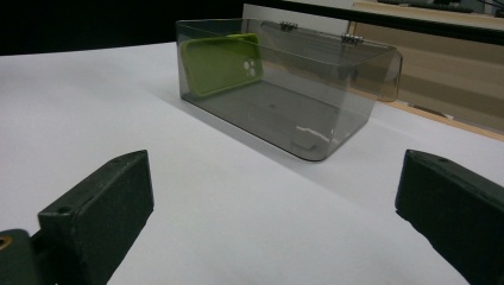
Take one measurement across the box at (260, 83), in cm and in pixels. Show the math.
Real size ≈ 24.8 cm
Edges: (178, 66), (372, 107)
Size in pixels = sqrt((372 - 178)^2 + (107 - 66)^2) = 198 px
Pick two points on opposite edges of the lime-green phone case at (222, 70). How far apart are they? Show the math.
Real size ≈ 5.6 cm
Edges: (217, 37), (226, 89)
Size in pixels = sqrt((226 - 217)^2 + (89 - 37)^2) = 53 px
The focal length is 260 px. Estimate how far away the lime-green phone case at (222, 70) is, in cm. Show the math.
Distance from the camera = focal length * real size / size in pixels = 260 * 5.6 / 53 = 27.5 cm
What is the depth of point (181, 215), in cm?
18.5
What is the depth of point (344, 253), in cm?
17.1
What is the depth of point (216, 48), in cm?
27.7
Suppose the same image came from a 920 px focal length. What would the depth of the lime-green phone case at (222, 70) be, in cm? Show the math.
Distance from the camera = focal length * real size / size in pixels = 920 * 5.6 / 53 = 97.2 cm
